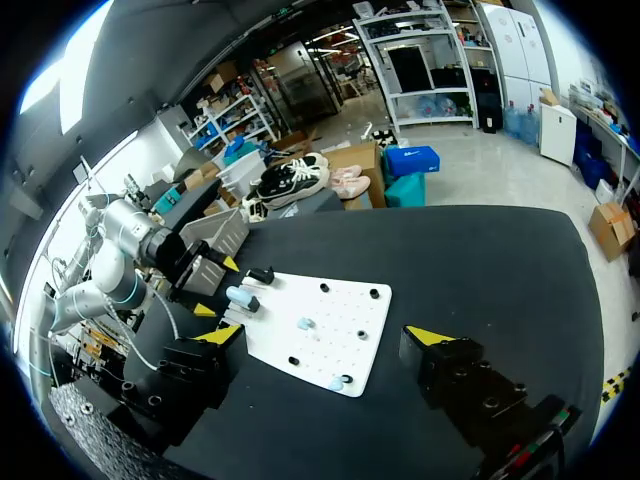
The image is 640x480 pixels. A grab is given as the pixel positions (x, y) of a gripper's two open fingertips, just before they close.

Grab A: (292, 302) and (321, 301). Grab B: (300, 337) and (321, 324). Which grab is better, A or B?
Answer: B

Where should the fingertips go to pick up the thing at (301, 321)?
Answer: [[294, 327], [325, 329]]

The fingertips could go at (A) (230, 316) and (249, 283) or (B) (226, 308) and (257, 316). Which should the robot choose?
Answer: A

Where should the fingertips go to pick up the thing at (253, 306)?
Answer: [[241, 312], [251, 290]]

